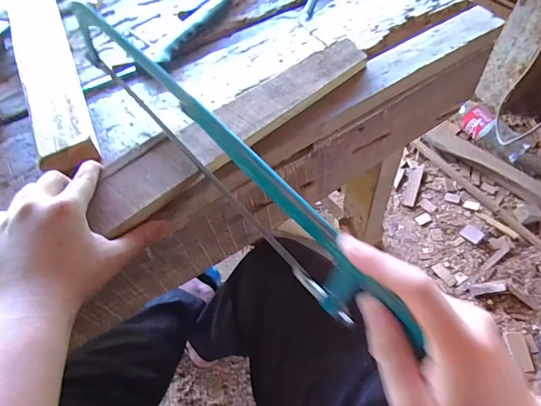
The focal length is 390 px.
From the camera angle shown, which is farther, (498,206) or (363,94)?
(498,206)

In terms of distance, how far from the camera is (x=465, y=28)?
19.95 inches

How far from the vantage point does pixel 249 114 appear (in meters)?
0.409

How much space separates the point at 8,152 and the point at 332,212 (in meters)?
0.776

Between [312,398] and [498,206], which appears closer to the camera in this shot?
[312,398]

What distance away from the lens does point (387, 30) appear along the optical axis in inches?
20.37

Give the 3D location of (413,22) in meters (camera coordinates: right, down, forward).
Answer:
(0.194, -0.246, 0.531)

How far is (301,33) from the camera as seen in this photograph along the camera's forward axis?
1.738 ft

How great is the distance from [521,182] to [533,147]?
167mm

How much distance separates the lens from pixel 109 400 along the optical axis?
17.66 inches

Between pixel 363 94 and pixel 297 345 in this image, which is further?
pixel 363 94

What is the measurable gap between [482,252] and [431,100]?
729 millimetres

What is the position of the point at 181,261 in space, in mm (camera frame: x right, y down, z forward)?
(-99, 66, 438)

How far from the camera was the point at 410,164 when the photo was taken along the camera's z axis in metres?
1.275

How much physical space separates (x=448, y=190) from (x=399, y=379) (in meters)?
1.093

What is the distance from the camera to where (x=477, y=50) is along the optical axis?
1.712 ft

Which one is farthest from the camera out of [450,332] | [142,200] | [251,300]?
[251,300]

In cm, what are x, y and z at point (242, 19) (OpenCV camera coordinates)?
(-4.0, -26.1, 55.7)

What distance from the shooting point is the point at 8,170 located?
407mm

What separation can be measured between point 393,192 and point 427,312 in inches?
42.26

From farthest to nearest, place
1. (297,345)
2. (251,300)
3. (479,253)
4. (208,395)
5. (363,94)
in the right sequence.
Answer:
(479,253) → (208,395) → (251,300) → (363,94) → (297,345)

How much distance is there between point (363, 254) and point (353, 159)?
299 mm

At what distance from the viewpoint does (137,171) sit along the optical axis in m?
0.372
